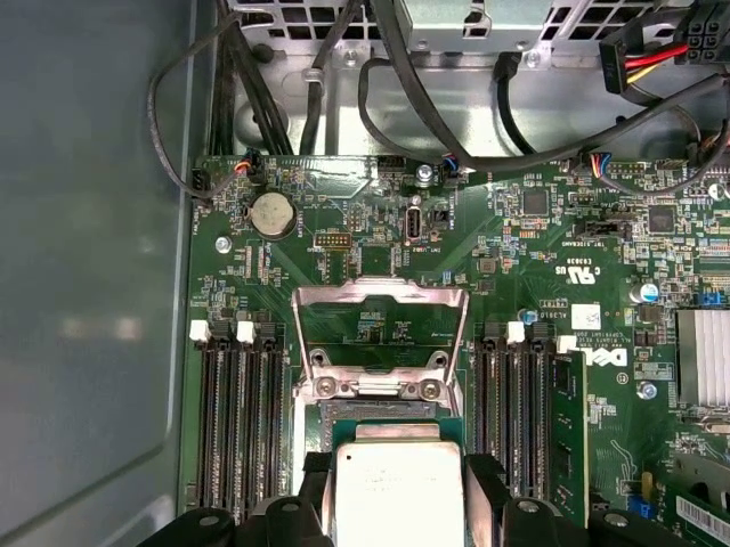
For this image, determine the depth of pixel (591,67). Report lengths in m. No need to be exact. 0.23
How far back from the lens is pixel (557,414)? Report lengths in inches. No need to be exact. 8
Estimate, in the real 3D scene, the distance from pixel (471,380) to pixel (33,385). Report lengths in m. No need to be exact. 0.16
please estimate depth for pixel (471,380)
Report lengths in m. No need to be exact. 0.20
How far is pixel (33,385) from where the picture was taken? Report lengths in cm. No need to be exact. 12
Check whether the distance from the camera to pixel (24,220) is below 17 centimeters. yes
